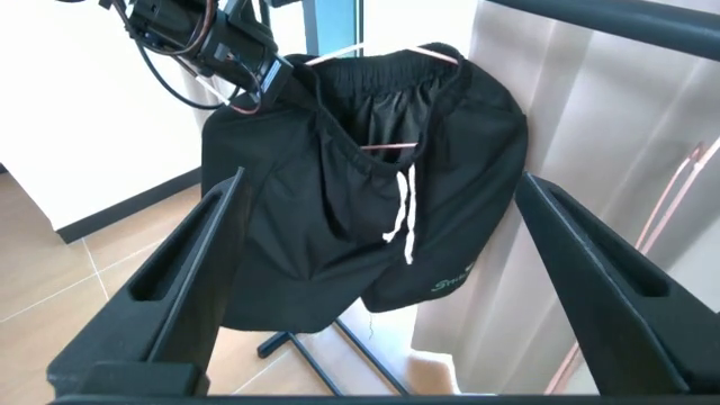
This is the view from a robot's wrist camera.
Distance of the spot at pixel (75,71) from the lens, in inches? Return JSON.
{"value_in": 52.3}
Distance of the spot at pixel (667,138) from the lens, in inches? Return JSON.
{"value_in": 17.7}
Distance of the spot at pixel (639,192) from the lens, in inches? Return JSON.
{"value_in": 19.9}
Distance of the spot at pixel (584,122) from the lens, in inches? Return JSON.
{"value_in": 20.0}
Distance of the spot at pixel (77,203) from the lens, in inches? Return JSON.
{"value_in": 61.7}
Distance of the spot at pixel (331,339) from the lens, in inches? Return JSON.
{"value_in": 51.1}
